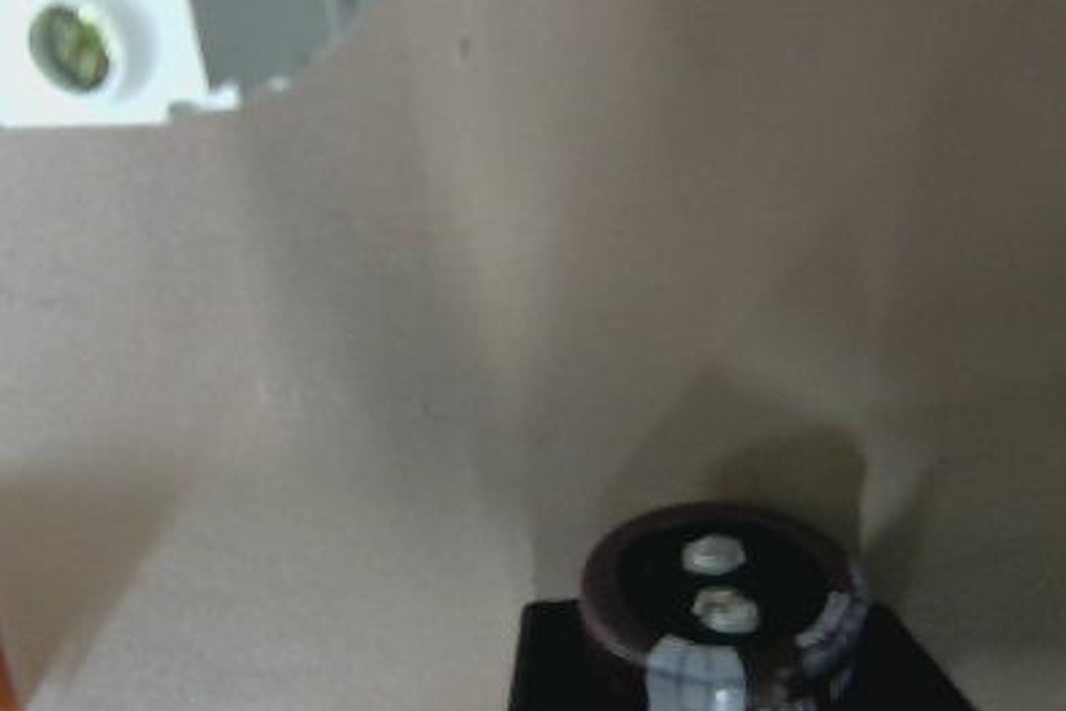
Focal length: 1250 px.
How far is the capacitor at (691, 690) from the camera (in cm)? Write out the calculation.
Real span ~ 2.5 cm
Opposite edges: (598, 690), (847, 690)
Span in the image = 847 - 598 = 249 px
Distance = focal length * real span / span in the image = 1250 * 2.5 / 249 = 12.6 cm
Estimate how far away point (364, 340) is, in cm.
14.9
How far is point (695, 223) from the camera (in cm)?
13.6
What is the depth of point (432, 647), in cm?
16.5
